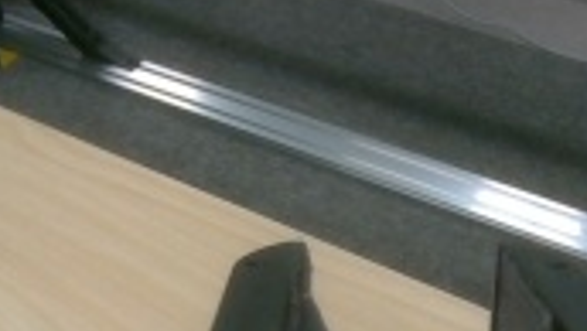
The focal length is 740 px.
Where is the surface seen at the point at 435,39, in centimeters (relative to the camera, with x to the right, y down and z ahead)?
(27.6, -24.1, 146.2)

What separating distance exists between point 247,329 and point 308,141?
3.896 feet

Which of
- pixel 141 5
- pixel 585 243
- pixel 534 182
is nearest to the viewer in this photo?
pixel 585 243

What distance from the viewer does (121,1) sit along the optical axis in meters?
1.59

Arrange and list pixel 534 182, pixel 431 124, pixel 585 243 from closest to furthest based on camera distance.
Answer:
pixel 585 243 < pixel 534 182 < pixel 431 124

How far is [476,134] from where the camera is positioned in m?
1.29

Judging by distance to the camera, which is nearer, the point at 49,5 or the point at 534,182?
the point at 534,182

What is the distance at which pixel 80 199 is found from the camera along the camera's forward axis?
15.37 inches

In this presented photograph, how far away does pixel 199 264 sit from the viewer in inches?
14.11

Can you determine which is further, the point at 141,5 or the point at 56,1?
the point at 141,5

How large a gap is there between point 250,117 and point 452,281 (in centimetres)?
46.1

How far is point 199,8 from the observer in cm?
155.9

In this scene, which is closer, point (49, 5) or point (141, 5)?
point (49, 5)

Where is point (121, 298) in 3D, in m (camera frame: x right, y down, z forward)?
(-0.080, 0.063, 0.346)

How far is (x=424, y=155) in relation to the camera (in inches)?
49.46

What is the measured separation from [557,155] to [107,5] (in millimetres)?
944

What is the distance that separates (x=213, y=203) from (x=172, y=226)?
25 mm

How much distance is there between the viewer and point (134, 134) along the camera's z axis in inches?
51.70

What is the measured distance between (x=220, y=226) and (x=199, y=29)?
3.894ft

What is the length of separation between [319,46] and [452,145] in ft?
1.14

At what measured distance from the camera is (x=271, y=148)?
127.0 cm

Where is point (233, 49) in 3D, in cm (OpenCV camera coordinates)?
(-11.2, -21.8, 146.6)

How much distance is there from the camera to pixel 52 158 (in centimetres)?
41.2
